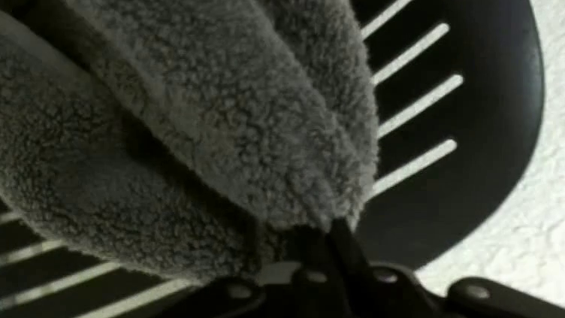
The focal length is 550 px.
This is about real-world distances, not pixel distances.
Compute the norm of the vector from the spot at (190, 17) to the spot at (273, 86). Somewhere around 0.028m.
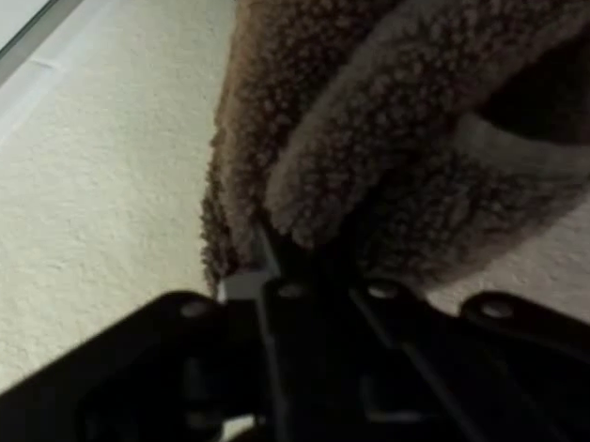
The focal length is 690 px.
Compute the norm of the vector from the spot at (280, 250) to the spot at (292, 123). Somewhere around 0.028m.
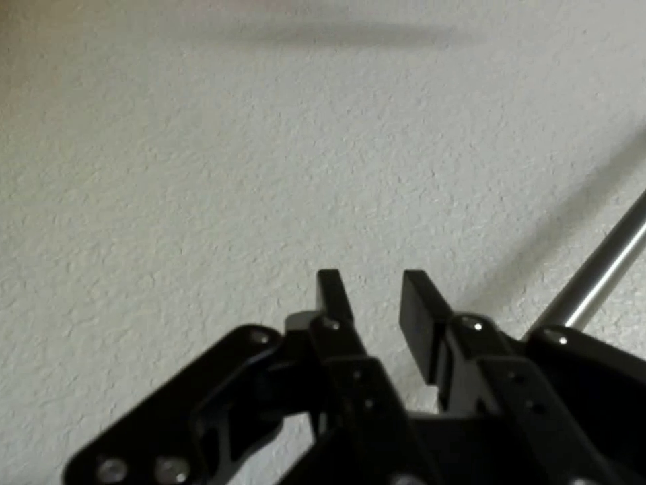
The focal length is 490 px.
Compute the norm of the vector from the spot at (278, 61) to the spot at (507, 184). Somewhere around 0.267m.
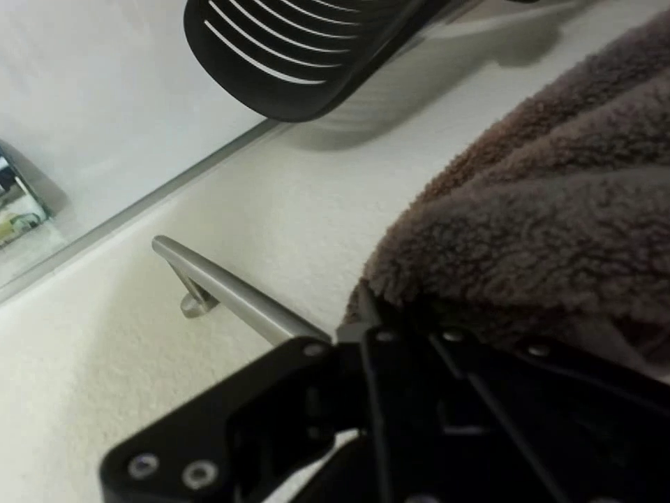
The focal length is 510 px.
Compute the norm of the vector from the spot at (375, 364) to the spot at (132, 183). Somewhere around 1.062m.
